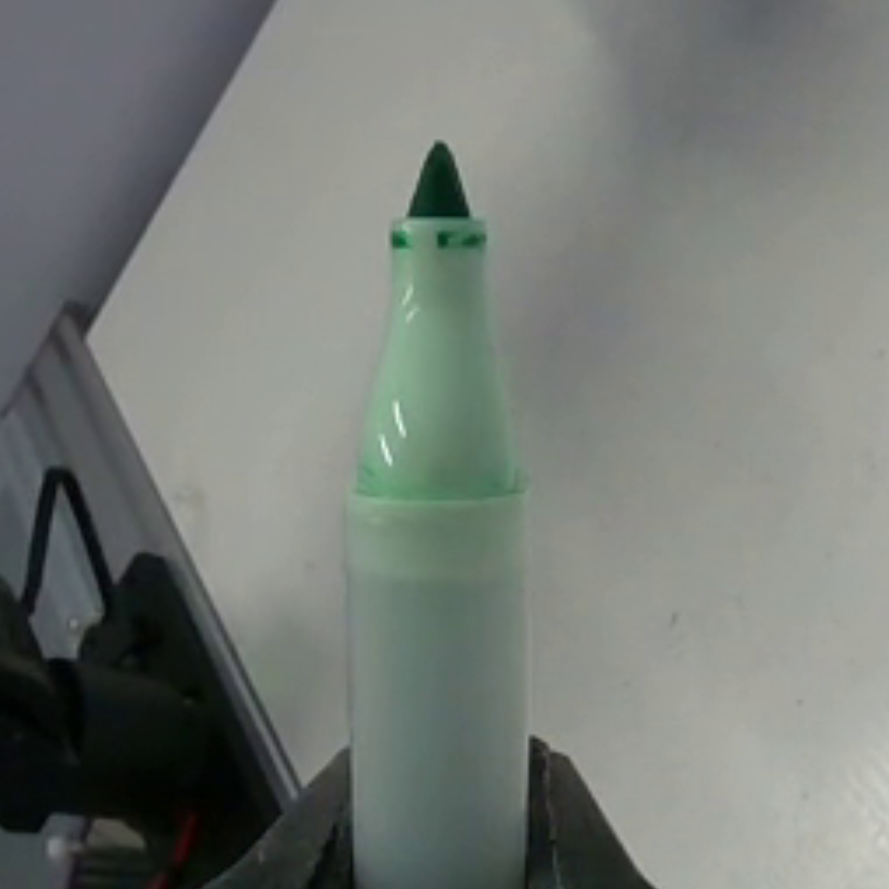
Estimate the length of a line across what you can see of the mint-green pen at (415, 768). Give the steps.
Physical size: about 1.3 cm
Endpoints: (354, 769), (525, 767)
Size in the image = sqrt((525 - 354)^2 + (769 - 767)^2) = 171 px
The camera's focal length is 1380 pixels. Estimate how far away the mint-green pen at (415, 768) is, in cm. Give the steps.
Distance from the camera = focal length * physical size / size in the image = 1380 * 1.3 / 171 = 10.5 cm
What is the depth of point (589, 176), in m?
0.49
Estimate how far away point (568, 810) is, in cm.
12.3
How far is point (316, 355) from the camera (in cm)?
58.5
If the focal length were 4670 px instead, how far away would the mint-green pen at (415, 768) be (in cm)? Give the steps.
Distance from the camera = focal length * physical size / size in the image = 4670 * 1.3 / 171 = 35.5 cm
